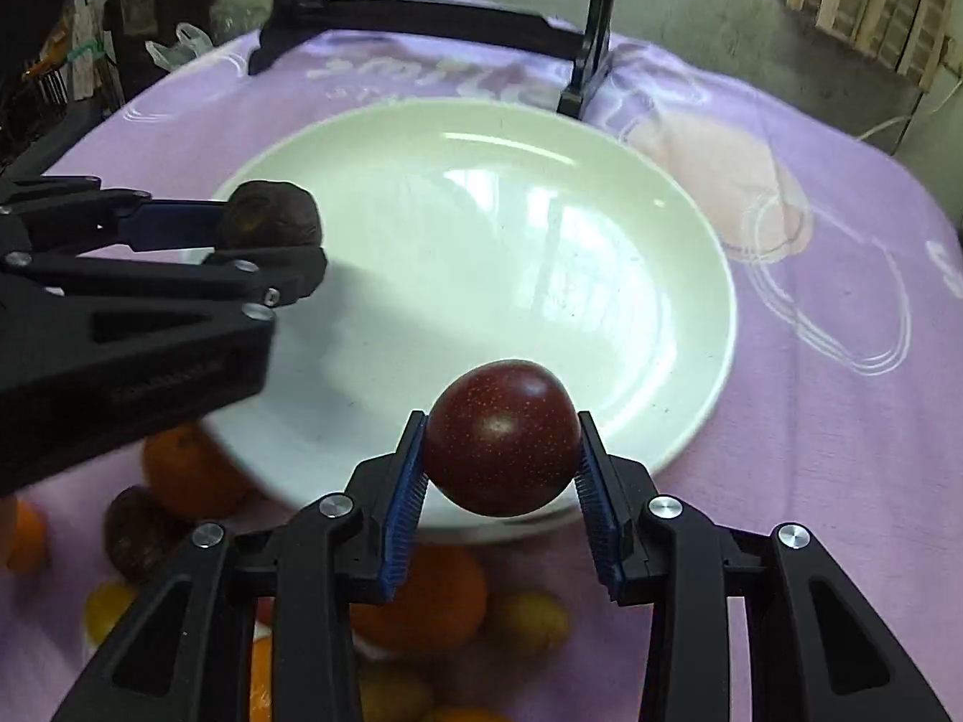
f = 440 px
For the dark brown fruit at (501, 436), the width is 1.5 in.
Between the dark brown fruit at (501, 436) and the white oval plate, the one closer to the camera is the dark brown fruit.
Judging by eye, the small orange fruit at (437, 608) is 3.8 in from the camera.
